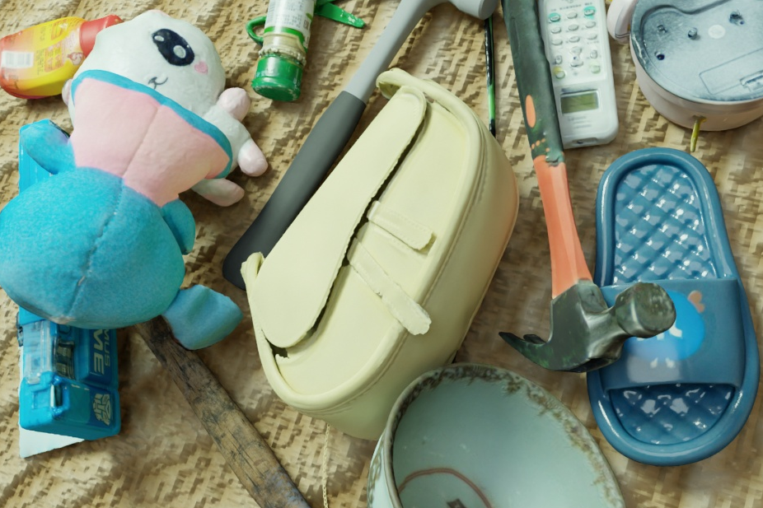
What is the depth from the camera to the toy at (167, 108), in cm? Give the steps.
Edge pixels: (64, 100), (249, 100)
True size across the view ≈ 15.6 cm
Size in the image = 249 - 64 = 185 px
Focal length ≈ 760 px
Depth = focal length · true size / size in the image = 760 · 15.6 / 185 = 64.1 cm
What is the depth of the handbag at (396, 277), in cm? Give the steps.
Edge pixels: (483, 123), (281, 399)
True size across the view ≈ 23.2 cm
Size in the image = √((483 - 281)² + (399 - 123)²) = 342 px
Depth = focal length · true size / size in the image = 760 · 23.2 / 342 = 51.6 cm
